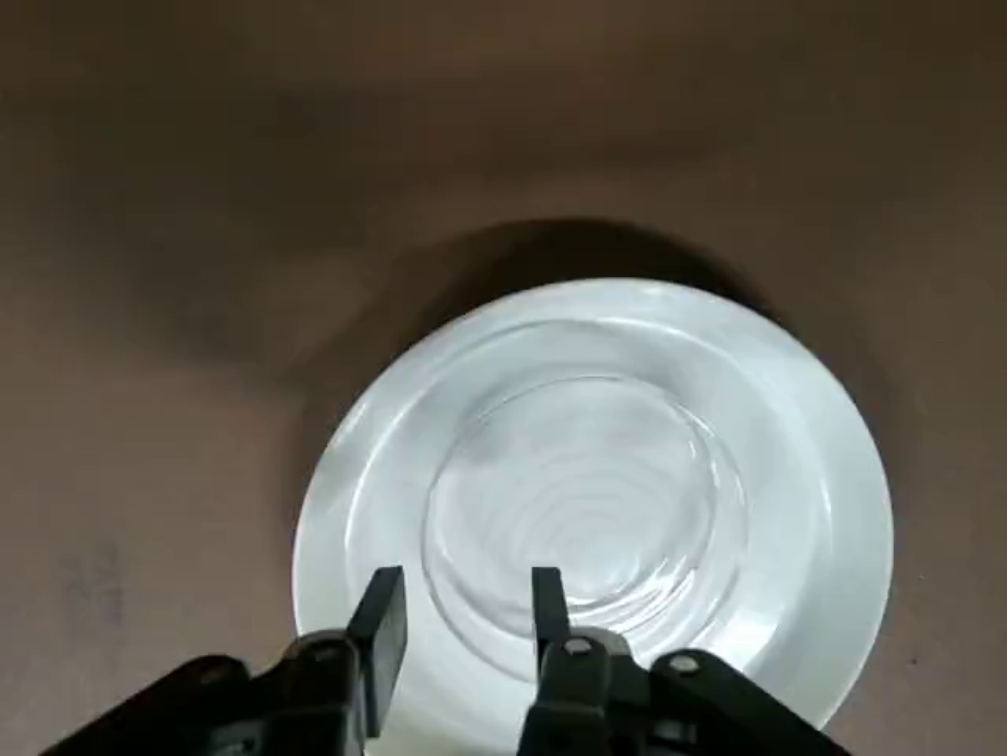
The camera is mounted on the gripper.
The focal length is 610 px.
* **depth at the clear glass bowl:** 19.2cm
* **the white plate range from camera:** 19.5cm
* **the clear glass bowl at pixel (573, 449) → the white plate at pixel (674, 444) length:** 3.3cm
